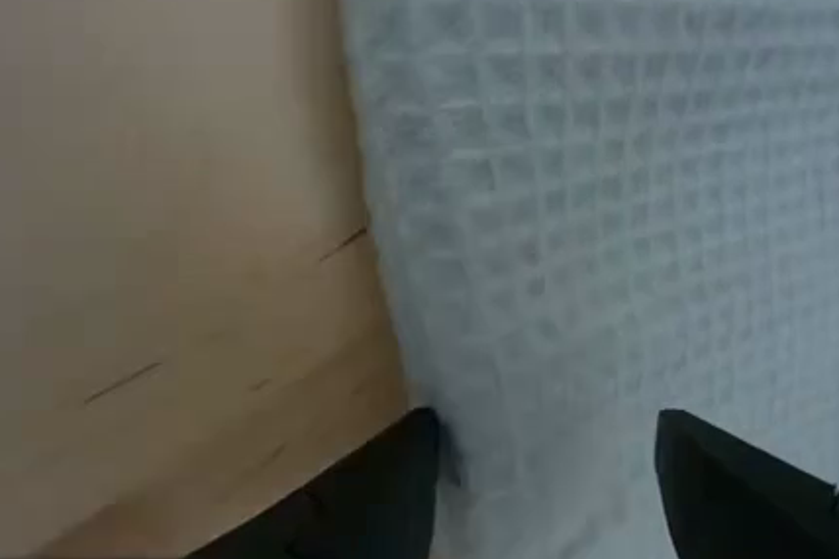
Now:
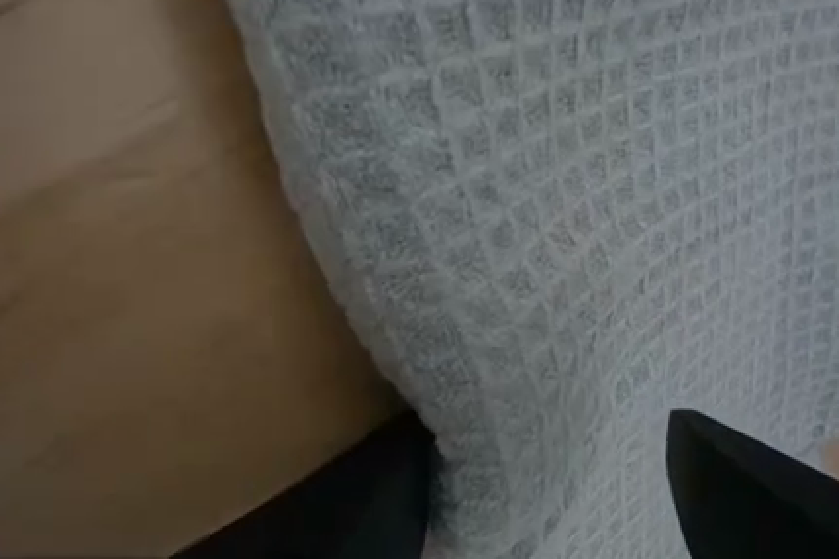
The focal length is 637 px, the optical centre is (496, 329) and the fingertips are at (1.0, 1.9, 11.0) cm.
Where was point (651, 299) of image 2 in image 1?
[696, 375]
